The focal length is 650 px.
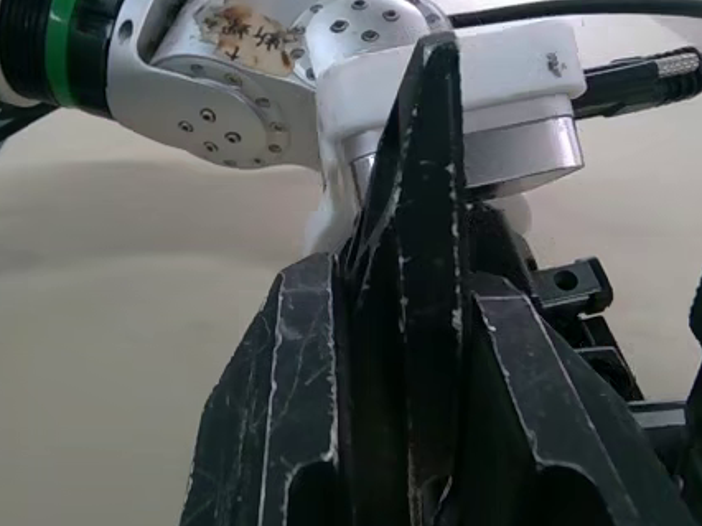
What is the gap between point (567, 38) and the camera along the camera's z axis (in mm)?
111

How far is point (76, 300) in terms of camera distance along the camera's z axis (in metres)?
0.238

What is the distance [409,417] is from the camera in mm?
74

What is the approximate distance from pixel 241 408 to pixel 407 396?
0.76 inches

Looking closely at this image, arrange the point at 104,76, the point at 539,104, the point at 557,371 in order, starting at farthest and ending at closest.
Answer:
the point at 104,76 > the point at 539,104 > the point at 557,371

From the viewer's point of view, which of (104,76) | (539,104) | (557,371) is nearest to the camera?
(557,371)

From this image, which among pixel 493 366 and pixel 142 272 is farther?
pixel 142 272

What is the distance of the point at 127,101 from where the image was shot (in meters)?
0.217

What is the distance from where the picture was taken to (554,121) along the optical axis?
114 mm

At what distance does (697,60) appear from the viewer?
128 mm

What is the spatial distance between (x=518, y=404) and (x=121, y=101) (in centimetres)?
19.5

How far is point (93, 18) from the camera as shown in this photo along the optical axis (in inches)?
8.05

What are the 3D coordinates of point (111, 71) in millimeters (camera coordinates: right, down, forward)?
(-80, -64, 209)

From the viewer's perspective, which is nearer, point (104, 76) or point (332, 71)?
point (332, 71)

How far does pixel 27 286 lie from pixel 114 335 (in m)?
0.049

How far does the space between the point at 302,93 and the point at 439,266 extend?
14.7cm

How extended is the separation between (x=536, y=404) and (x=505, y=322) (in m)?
0.012

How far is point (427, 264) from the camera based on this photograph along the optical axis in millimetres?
69

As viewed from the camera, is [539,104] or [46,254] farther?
[46,254]

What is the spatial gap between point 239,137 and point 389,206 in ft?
0.525

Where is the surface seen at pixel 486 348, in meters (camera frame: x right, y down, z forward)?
(0.014, 0.009, 0.070)

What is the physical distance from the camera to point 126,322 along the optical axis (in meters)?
0.230

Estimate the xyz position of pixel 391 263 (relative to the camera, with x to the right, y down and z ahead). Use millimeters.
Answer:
(4, 0, 71)
